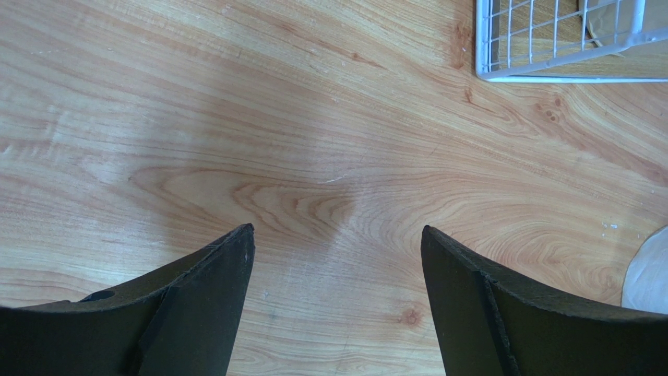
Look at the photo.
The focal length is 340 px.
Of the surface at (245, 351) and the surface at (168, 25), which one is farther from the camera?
The surface at (245, 351), I'd say.

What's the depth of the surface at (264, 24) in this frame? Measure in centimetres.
Its depth is about 15.6 centimeters.

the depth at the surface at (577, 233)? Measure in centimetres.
Roughly 26.2 centimeters.

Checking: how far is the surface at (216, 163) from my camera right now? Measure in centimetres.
It's about 15.8 centimeters away.

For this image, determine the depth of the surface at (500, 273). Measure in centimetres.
Somewhere near 9.3 centimeters.

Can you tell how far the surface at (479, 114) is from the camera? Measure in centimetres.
Depth: 21.0 centimeters.

